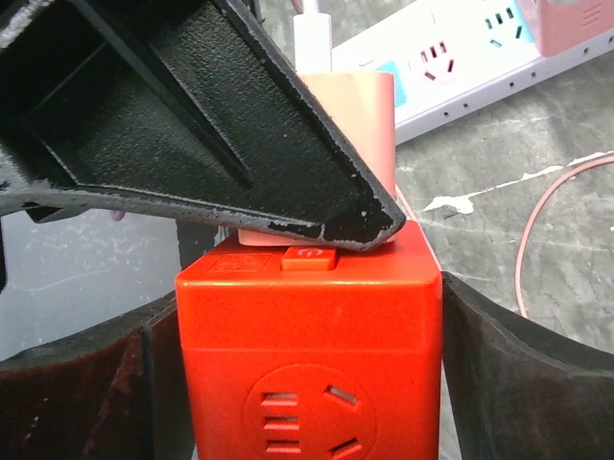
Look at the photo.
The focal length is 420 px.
The along-axis distance from the fingertips to the white power strip seen at x=455, y=45 works out to 6.7 inches.
Comparing distances from the fingertips to the red cube adapter seen at x=311, y=321 and to the pink charger seen at x=565, y=21, the shorter one belongs to the red cube adapter.
The white power strip seen at x=455, y=45 is positioned to the gripper's right.
